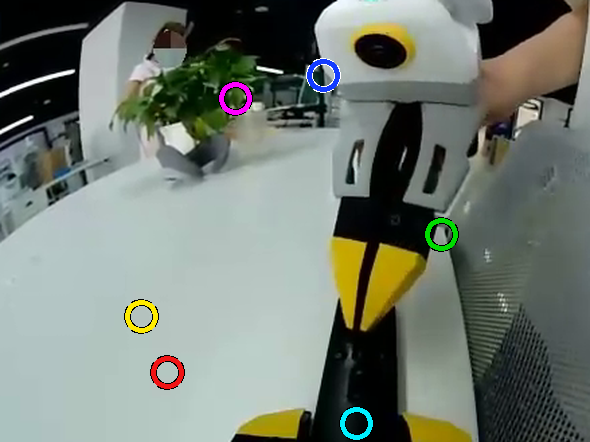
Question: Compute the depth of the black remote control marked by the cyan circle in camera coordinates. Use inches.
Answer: 4

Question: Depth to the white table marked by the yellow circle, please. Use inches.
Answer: 8

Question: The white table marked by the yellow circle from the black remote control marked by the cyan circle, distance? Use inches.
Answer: 7

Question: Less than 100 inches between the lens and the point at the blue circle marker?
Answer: yes

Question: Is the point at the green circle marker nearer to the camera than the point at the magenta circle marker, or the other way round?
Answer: point at the green circle marker

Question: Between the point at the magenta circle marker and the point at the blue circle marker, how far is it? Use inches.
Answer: 45

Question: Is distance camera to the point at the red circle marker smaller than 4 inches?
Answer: no

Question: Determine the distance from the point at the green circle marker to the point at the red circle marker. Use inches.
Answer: 11

